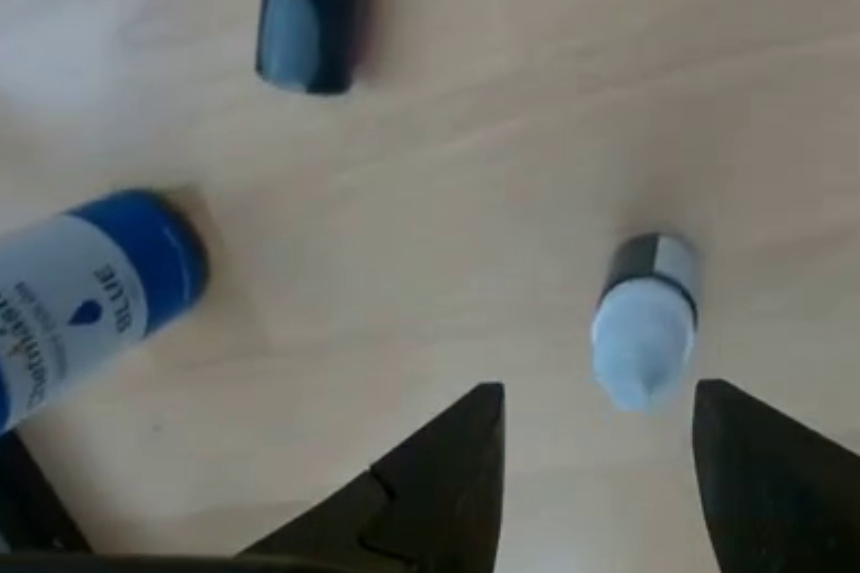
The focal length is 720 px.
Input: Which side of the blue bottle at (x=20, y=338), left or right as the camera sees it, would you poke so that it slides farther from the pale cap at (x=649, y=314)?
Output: Right.
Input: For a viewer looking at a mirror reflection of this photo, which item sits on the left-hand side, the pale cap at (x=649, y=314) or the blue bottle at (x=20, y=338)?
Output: The pale cap.
